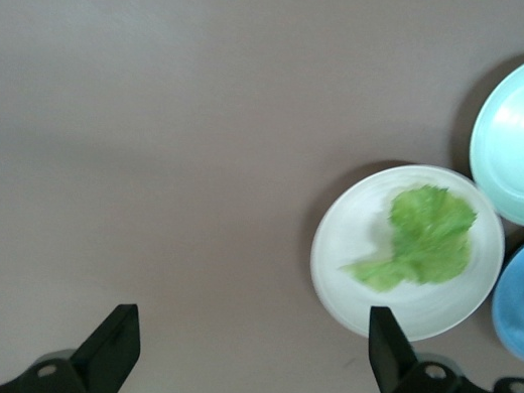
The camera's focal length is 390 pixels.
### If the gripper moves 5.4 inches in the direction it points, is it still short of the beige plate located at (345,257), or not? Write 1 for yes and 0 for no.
1

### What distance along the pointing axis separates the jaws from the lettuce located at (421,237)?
About 0.301 metres

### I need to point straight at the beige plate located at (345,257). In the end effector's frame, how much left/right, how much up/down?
0.092 metres to the right; 0.060 metres down

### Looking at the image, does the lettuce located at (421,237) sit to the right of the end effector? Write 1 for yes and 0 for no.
1

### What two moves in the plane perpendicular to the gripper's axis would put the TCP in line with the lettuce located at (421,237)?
0.181 metres to the right; 0.032 metres down

